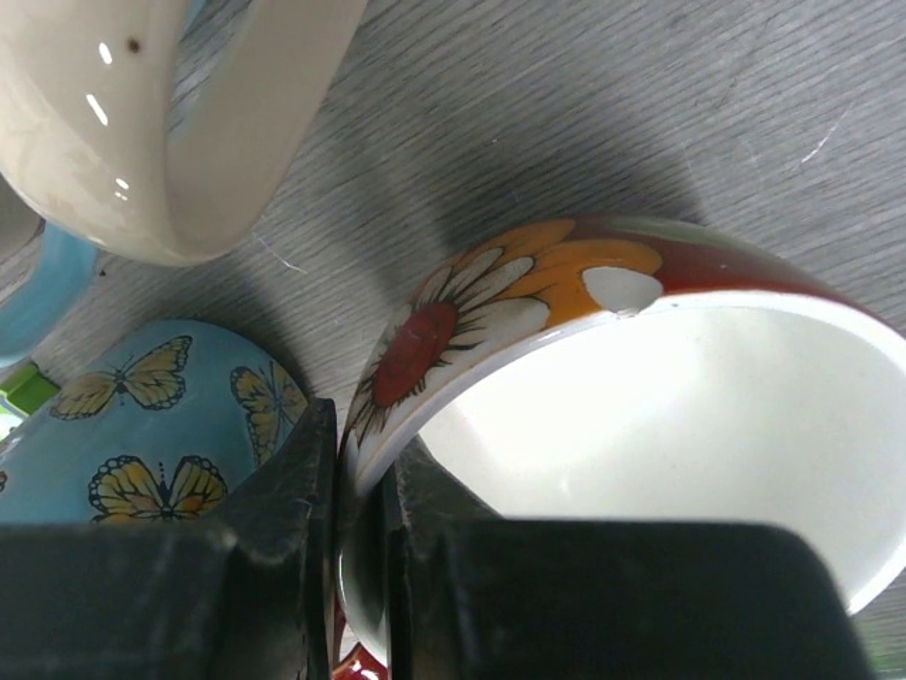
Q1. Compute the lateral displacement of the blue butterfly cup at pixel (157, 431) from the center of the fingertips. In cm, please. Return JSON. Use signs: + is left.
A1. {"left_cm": 5.3}

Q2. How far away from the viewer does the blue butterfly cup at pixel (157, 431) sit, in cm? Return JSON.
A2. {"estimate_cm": 16.0}

